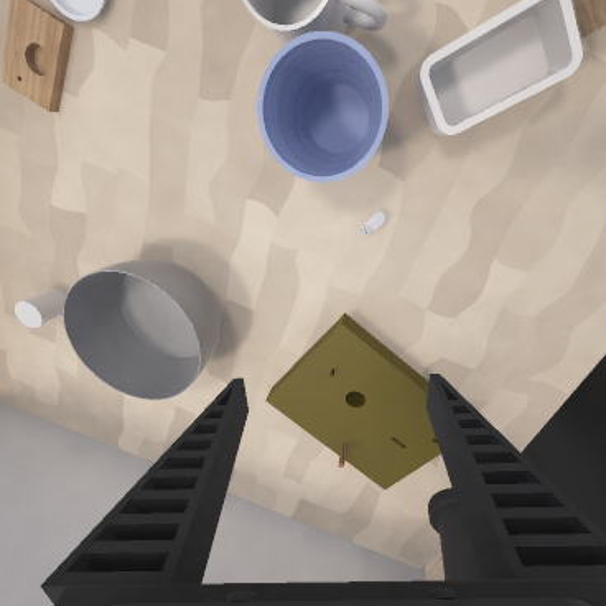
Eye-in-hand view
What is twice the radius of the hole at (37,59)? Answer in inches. 1
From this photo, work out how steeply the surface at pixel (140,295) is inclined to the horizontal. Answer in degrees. 0
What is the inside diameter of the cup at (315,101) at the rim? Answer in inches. 3
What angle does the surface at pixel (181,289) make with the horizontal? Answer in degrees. 86
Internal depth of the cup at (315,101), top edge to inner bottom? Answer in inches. 3
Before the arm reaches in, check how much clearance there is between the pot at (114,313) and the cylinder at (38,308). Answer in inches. 3
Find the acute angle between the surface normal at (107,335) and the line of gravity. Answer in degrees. 79
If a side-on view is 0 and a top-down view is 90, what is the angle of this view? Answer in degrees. 62
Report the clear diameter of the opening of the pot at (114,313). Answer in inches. 6
